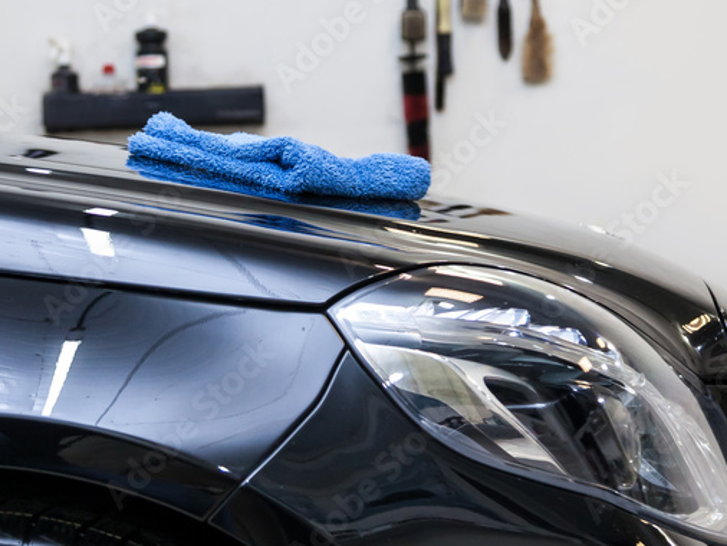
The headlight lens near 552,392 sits 43.6 in from the camera.
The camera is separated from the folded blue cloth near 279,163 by 51.9 in.
